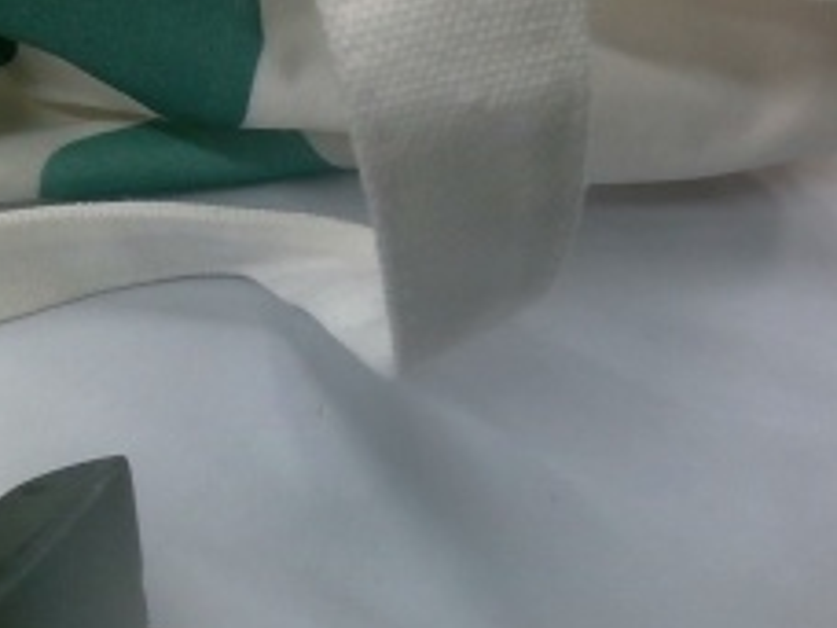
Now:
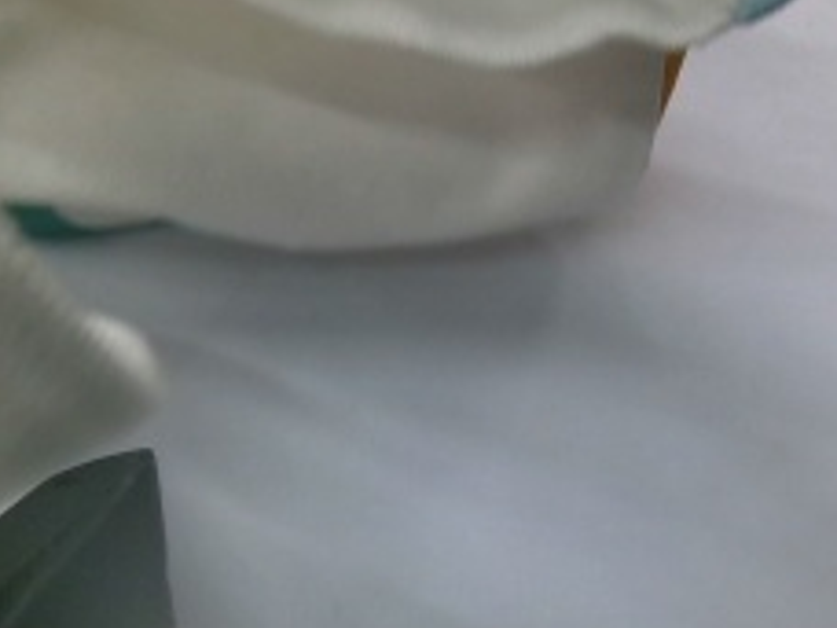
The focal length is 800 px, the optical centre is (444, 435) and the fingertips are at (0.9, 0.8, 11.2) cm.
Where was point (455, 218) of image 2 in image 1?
[715, 155]
